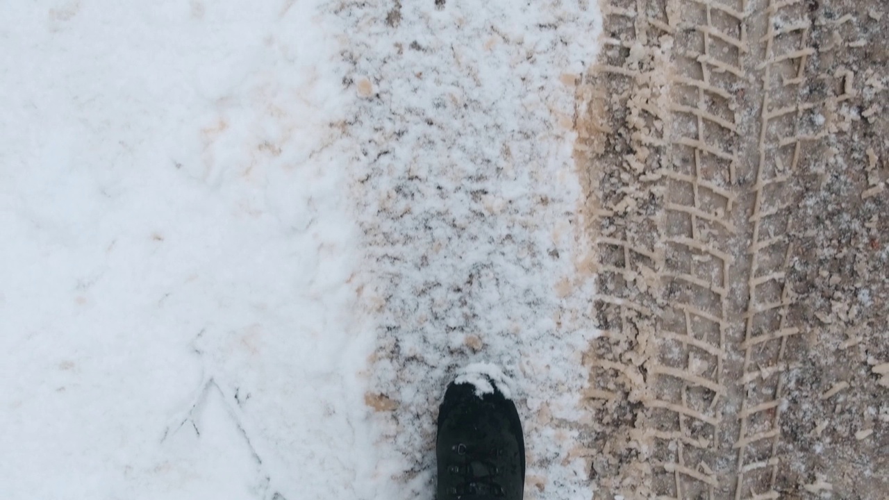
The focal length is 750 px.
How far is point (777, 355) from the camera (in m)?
0.961
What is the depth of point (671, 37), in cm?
93.8
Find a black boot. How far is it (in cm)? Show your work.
Pixel: (479, 446)
Endpoints: (469, 383), (488, 498)
Size in the image = sqrt((488 - 469)**2 + (498 - 383)**2) = 117 px
Real size ~ 14.5 cm
Distance from the camera = focal length * real size / size in the image = 750 * 14.5 / 117 = 92.9 cm
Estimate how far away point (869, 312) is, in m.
0.953
